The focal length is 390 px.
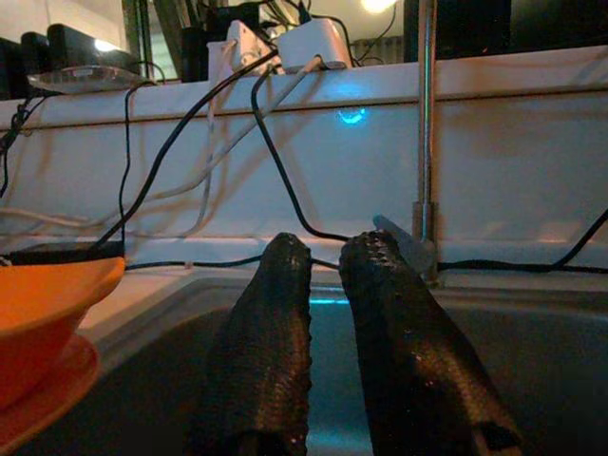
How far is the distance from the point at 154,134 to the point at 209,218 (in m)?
0.13

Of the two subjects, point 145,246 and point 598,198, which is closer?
point 598,198

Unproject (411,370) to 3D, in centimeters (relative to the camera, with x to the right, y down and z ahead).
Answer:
(1.8, 2.4, 6.1)

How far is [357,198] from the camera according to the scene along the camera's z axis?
1.489 ft

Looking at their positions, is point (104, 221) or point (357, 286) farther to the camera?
point (104, 221)

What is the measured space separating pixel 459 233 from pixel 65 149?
0.54 m

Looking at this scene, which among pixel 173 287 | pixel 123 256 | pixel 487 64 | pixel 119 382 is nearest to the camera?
pixel 119 382

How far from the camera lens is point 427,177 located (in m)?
0.38

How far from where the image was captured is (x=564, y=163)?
396 mm

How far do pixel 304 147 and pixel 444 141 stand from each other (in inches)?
6.25

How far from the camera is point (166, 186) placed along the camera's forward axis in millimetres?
508

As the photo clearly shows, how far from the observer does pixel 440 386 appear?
0.06 metres

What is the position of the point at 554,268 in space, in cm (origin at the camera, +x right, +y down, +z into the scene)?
(27.2, 4.9, 40.6)

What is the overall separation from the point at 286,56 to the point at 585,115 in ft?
1.03

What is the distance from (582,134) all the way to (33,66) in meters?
0.73

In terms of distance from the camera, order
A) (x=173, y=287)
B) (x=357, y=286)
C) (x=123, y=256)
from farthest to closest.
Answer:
(x=123, y=256)
(x=173, y=287)
(x=357, y=286)

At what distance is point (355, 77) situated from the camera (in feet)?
1.35

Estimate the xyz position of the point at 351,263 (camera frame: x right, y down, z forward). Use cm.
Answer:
(1.2, 1.0, 9.4)

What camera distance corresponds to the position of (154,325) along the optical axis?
1.131 ft

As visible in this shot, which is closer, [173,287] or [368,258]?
[368,258]

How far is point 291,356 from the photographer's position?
6.2 cm

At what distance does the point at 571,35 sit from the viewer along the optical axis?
0.41 meters

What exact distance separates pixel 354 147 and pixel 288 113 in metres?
0.09
